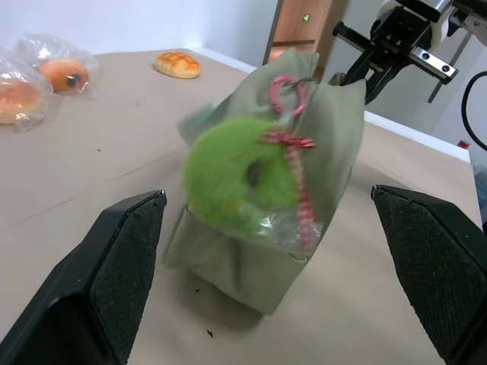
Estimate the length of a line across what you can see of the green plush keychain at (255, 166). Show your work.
Real size: about 5.6 cm
Edges: (184, 173), (300, 163)
Size in the image = sqrt((300 - 184)^2 + (173 - 163)^2) = 116 px
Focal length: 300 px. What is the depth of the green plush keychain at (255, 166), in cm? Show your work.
Depth = focal length * real size / size in the image = 300 * 5.6 / 116 = 14.5 cm
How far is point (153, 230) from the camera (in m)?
0.091
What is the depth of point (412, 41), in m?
0.269
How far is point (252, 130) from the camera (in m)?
0.143
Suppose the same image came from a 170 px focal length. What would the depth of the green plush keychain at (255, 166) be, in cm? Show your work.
Depth = focal length * real size / size in the image = 170 * 5.6 / 116 = 8.2 cm
